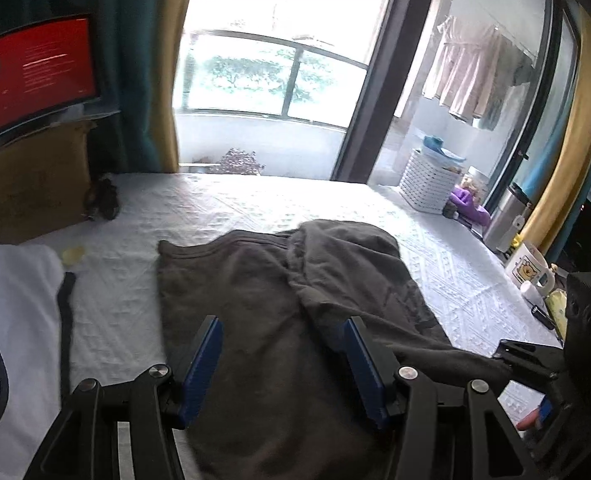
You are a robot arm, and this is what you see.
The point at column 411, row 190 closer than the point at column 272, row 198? no
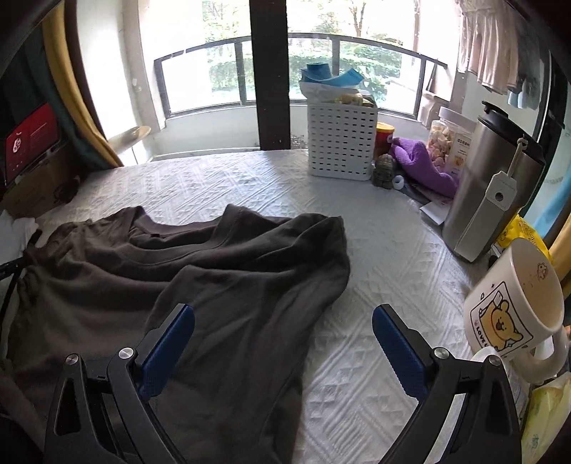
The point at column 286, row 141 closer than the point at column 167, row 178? no
